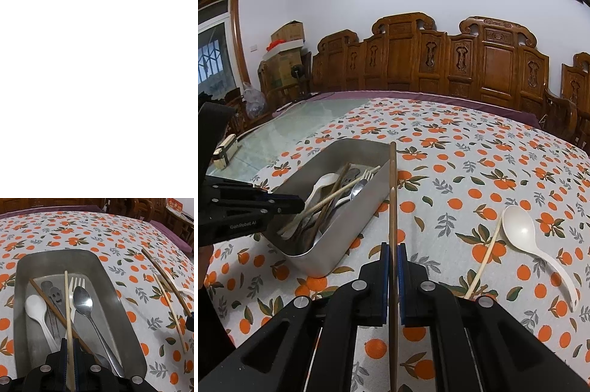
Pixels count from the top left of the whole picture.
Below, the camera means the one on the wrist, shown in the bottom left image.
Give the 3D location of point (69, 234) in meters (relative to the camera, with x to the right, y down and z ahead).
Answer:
(-0.071, -0.174, 0.353)

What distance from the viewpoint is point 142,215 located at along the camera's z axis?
33.24 inches

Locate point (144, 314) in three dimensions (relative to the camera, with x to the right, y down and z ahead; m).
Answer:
(0.086, 0.032, 0.226)

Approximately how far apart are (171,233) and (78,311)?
127.7 cm

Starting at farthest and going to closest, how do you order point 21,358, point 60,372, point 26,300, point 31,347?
1. point 26,300
2. point 31,347
3. point 21,358
4. point 60,372

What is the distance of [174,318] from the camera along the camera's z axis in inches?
9.22

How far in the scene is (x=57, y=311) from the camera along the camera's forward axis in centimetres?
17.7

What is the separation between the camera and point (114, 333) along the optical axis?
180 millimetres

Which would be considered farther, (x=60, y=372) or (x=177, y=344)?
(x=177, y=344)

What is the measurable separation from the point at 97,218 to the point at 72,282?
0.434 meters

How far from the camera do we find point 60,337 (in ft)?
0.535

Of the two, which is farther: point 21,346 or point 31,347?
point 31,347

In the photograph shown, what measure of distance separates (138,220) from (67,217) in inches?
16.28

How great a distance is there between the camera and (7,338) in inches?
5.68

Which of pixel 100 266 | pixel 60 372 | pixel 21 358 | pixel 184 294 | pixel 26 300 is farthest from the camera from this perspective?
pixel 184 294

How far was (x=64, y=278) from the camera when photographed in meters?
0.230

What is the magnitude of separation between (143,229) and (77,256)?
1.566ft

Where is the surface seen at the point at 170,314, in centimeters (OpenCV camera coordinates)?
(15.2, 3.5, 24.1)

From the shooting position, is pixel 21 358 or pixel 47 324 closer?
pixel 21 358

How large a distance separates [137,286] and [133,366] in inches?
6.57

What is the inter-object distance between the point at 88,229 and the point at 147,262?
0.698 feet

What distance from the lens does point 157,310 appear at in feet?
0.782

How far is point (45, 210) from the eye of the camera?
827 mm
